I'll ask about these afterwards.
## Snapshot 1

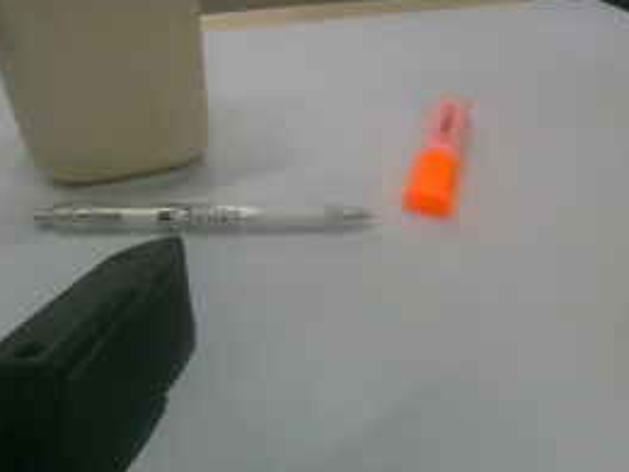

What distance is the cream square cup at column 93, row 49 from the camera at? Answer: 22.3 cm
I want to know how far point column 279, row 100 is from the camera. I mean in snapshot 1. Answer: 34.5 cm
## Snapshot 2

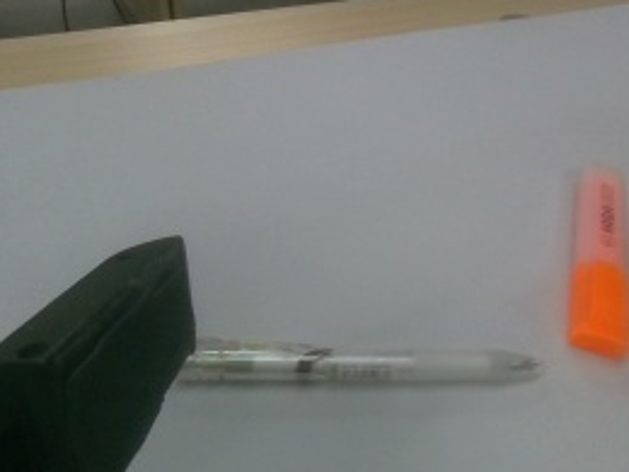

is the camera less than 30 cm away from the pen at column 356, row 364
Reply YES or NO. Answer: YES
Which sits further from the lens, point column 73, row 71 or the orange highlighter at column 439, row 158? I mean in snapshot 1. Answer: the orange highlighter at column 439, row 158
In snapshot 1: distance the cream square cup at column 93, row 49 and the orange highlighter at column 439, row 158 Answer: 16.9 cm
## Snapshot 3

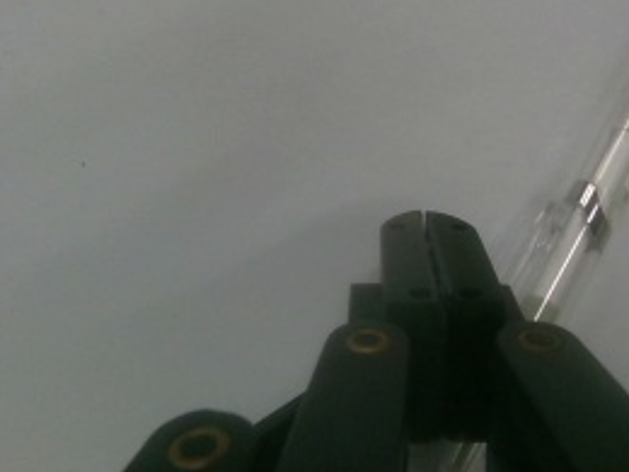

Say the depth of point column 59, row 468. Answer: 10.6 cm
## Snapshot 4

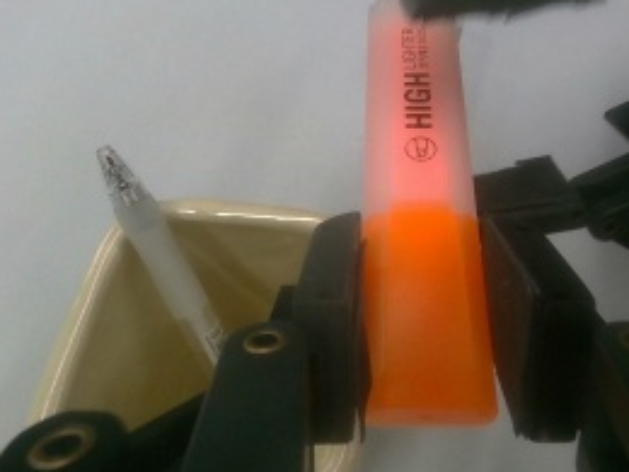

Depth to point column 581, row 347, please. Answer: 6.9 cm
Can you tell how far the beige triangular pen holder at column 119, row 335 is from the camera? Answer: 15.8 cm
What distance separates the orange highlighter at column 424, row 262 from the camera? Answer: 8.6 cm
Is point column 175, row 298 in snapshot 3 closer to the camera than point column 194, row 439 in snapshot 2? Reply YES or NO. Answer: YES
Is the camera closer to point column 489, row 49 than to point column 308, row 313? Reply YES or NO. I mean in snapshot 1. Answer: NO
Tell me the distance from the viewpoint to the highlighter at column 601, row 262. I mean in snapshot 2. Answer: 22.6 cm
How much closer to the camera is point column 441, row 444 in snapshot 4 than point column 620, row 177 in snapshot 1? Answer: 7.1 cm
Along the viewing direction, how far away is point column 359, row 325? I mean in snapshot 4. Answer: 8.0 cm
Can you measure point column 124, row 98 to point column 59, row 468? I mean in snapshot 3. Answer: 8.1 cm
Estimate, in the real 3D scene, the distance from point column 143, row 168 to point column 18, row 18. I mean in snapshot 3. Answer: 5.6 cm
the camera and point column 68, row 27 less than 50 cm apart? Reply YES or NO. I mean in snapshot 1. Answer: YES
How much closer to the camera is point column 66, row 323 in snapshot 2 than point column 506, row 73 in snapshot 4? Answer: 26.0 cm
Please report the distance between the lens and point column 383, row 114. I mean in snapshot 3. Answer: 12.5 cm
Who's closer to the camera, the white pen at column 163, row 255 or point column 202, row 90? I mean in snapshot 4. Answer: the white pen at column 163, row 255
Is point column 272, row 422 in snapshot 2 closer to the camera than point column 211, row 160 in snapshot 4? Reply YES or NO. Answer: YES
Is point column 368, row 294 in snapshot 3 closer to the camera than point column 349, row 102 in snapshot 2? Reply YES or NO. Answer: YES
